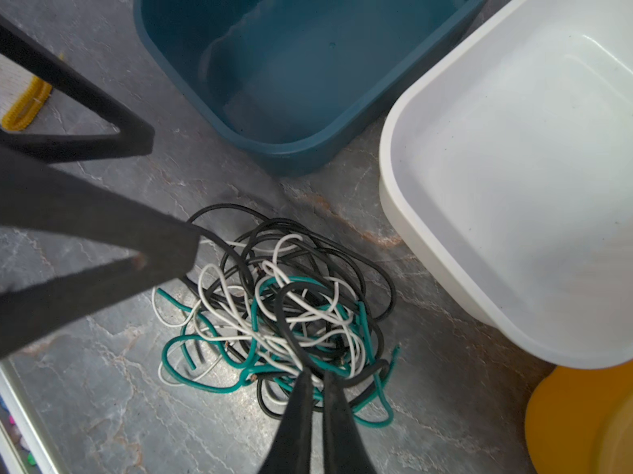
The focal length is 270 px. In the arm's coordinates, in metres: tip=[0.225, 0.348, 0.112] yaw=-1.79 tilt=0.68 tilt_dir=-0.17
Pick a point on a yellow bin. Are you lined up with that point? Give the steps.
Yellow bin: pixel (612, 422)
Going straight down, the gripper lands at: (318, 349)
Error right in the picture ~ 0.131 m
Error up in the picture ~ -0.024 m
Picture right, in the arm's axes = (cos(yaw), sin(yaw)) = (cos(-1.79), sin(-1.79)) = (-0.217, -0.976)
Picture up, in the arm's axes = (-sin(yaw), cos(yaw)) = (0.976, -0.217)
Move = error right * picture right + error up * picture up = 0.131 * (-0.217, -0.976) + (-0.024) * (0.976, -0.217) = (-0.052, -0.123) m
Target = tip + move = (0.225, 0.348) + (-0.052, -0.123) = (0.173, 0.225) m
Distance to move = sqrt((-0.052)**2 + (-0.123)**2) = 0.134 m
Lined up (within 0.02 m)? 0.134 >= 0.02, so no
